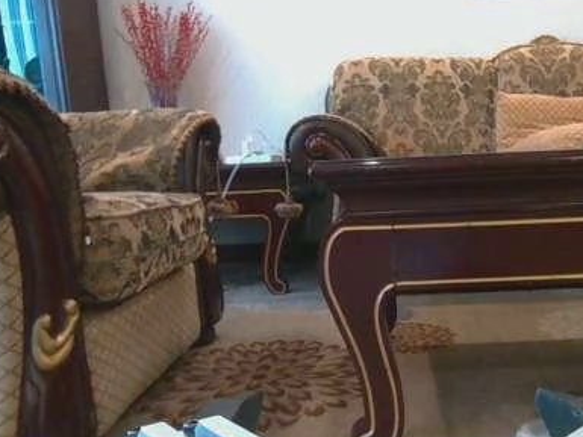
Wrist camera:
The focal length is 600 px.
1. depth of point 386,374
0.957 meters.
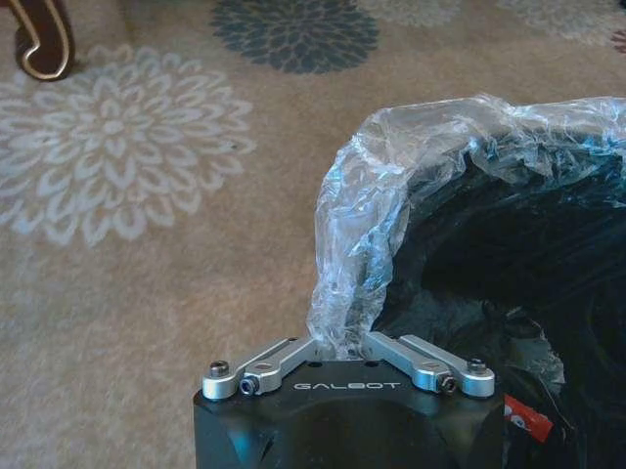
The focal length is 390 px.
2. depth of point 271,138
0.652 meters.
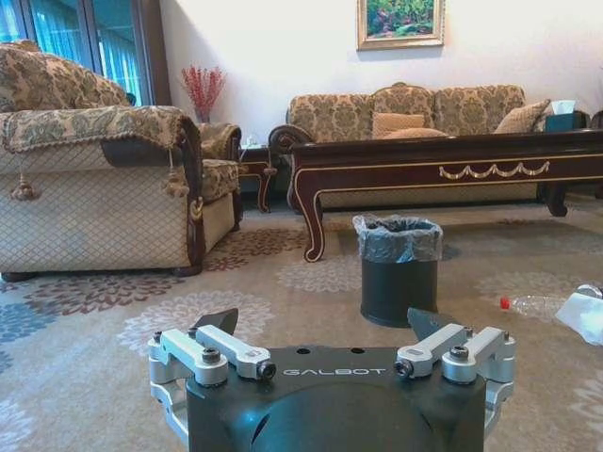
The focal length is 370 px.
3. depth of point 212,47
3.461 meters.
